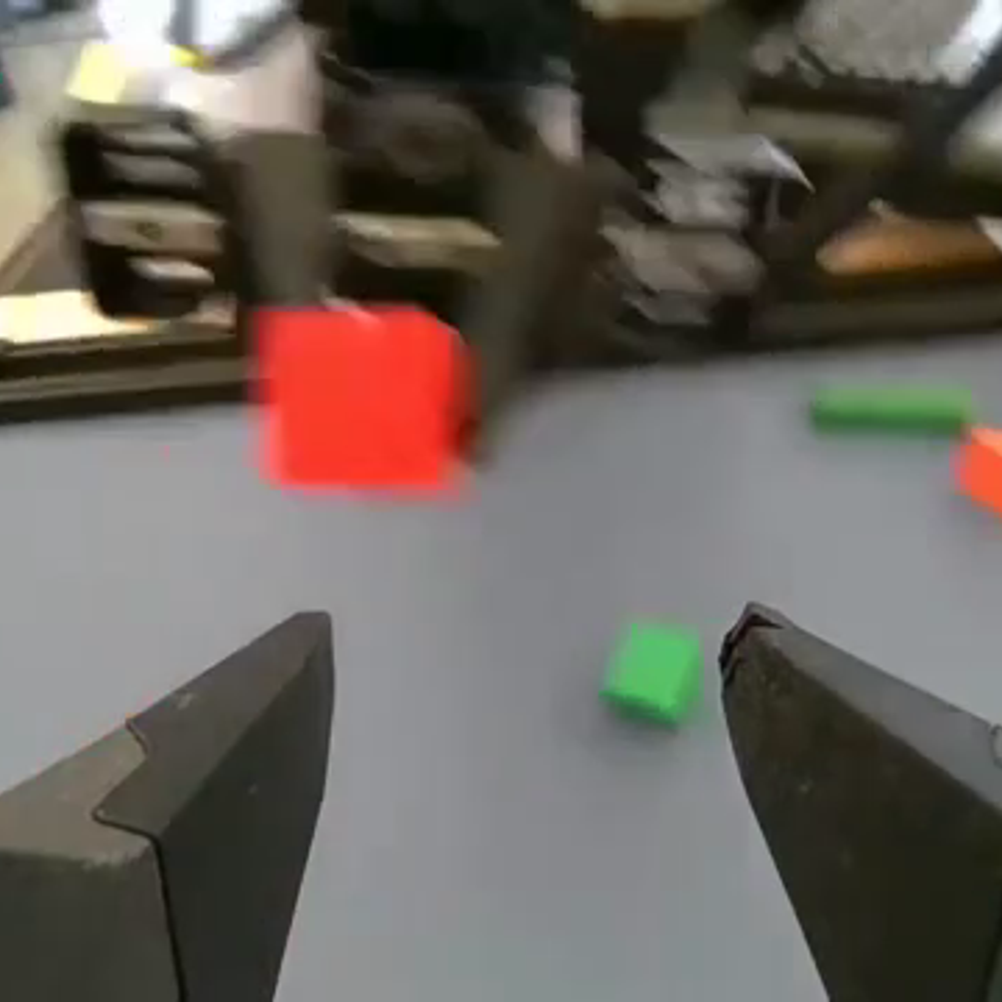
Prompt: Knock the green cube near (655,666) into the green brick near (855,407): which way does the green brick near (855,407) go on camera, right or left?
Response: right

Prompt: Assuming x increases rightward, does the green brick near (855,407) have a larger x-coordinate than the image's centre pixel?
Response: yes

